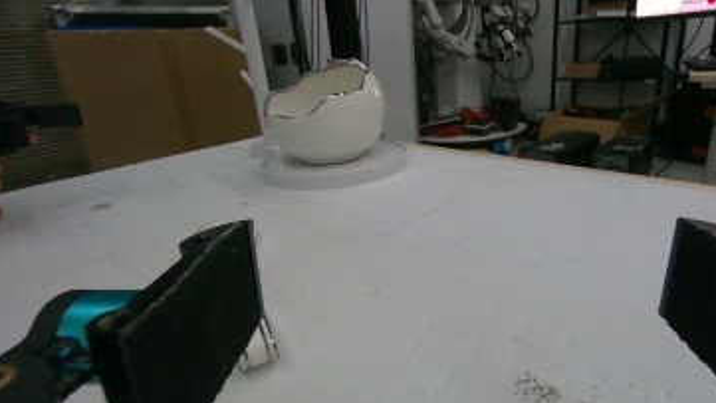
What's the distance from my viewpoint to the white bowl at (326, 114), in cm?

42

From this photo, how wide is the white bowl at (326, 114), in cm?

12

